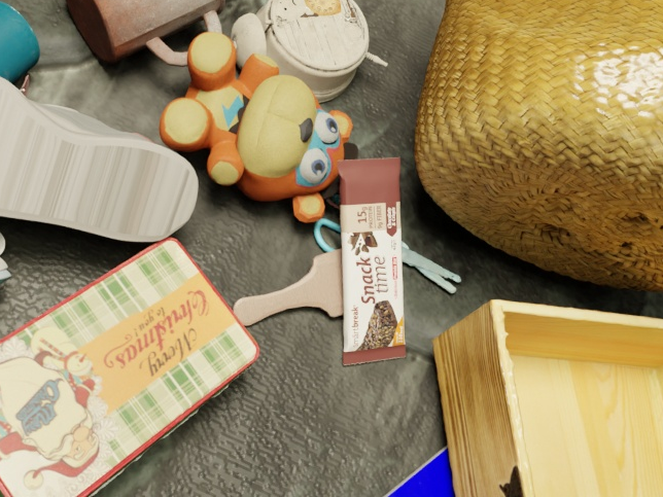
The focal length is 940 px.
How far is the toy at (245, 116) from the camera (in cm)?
74.4
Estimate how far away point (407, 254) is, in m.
0.768
